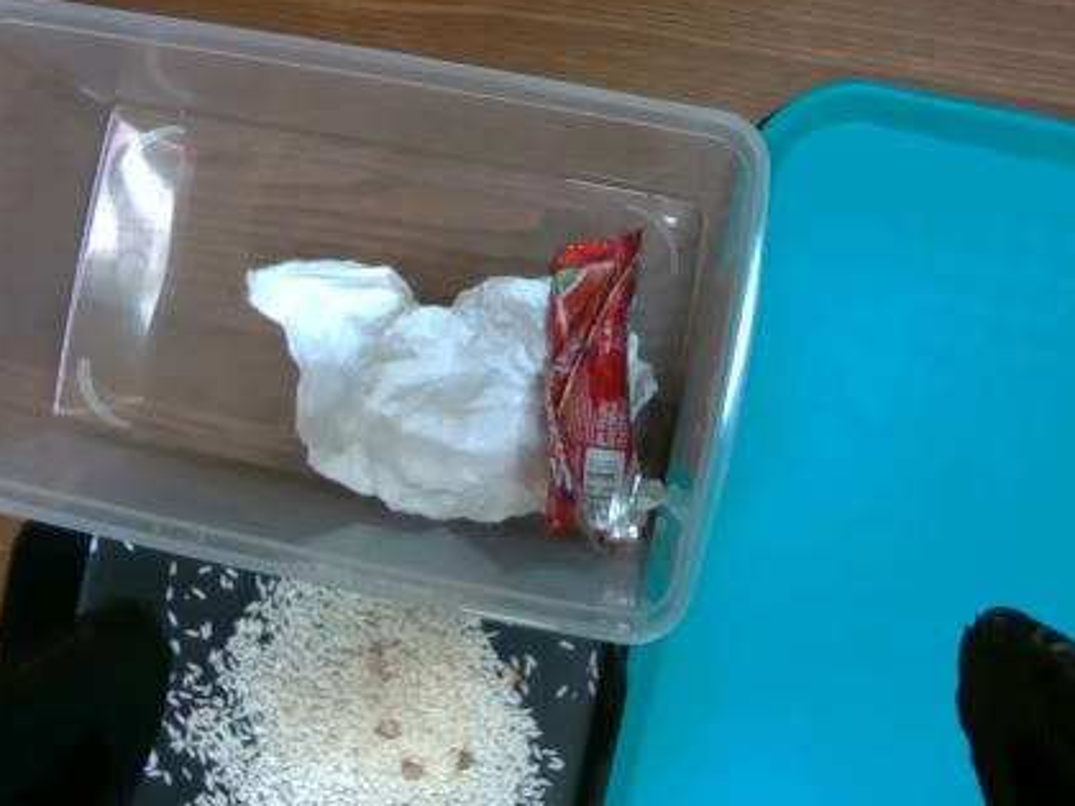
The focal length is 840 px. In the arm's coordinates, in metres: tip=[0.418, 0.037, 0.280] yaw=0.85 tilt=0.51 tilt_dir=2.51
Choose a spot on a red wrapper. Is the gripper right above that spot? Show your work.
Red wrapper: at (597, 267)
Where the gripper would land: (597, 457)
Error right in the image: about -0.001 m
Error up in the image: about 0.080 m
Image right, in the arm's axes = (cos(yaw), sin(yaw)) = (cos(0.85), sin(0.85)) = (0.660, 0.751)
Image up, in the arm's axes = (-sin(yaw), cos(yaw)) = (-0.751, 0.660)
Move = error right * image right + error up * image up = -0.001 * (0.660, 0.751) + 0.080 * (-0.751, 0.660) = (-0.061, 0.052) m
Target = tip + move = (0.418, 0.037) + (-0.061, 0.052) = (0.357, 0.089) m
Length of the move = sqrt((-0.061)^2 + 0.052^2) = 0.080 m
Lined up (within 0.02 m)? 0.080 >= 0.02, so no
